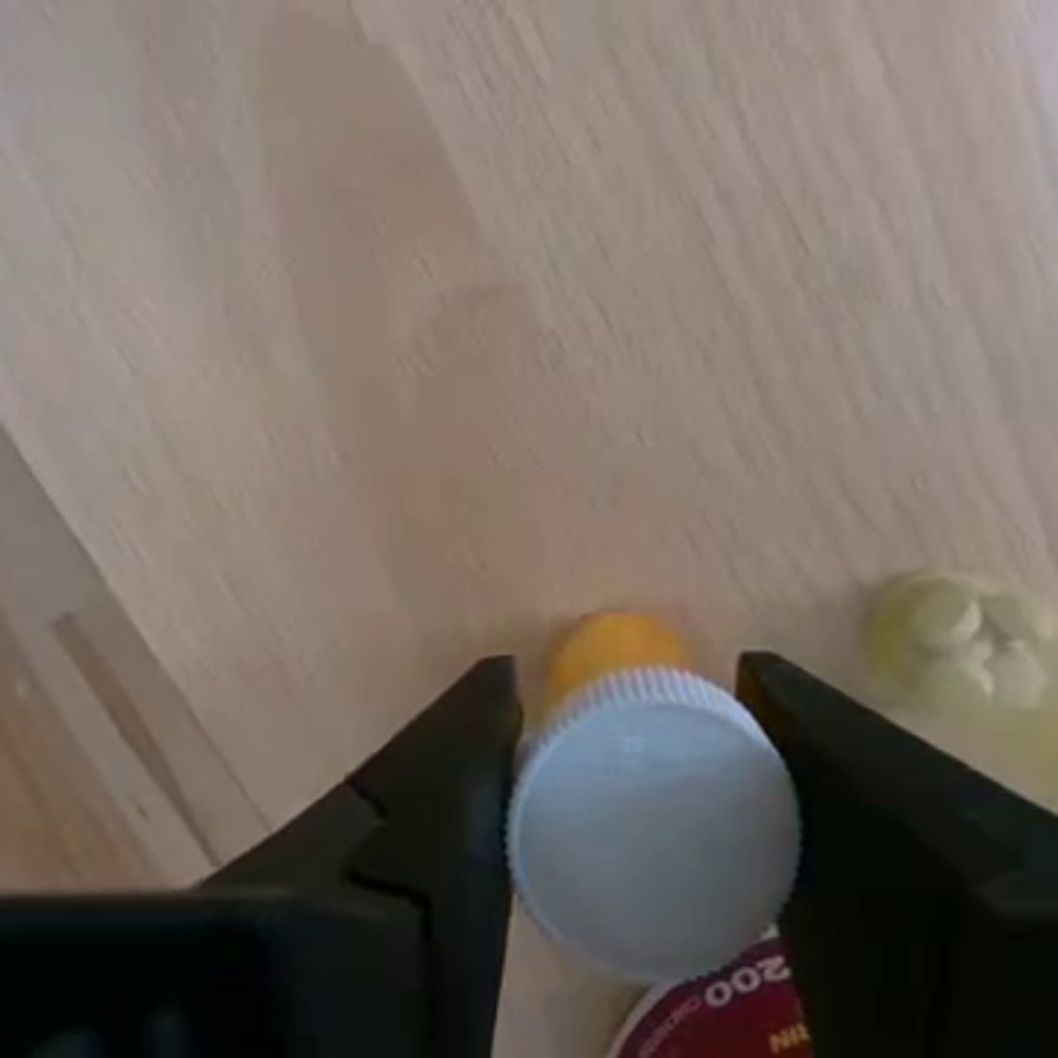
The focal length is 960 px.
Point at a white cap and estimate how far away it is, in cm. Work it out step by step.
Position in the image: (653, 821)
Edge pixels: (533, 744), (780, 908)
Span in pixels = sqrt((780 - 533)^2 + (908 - 744)^2) = 296 px
Real span: about 2.5 cm
Depth = focal length * real span / span in pixels = 960 * 2.5 / 296 = 8.1 cm
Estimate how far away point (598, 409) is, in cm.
13.4
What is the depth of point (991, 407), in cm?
14.2
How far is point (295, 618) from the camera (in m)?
0.133
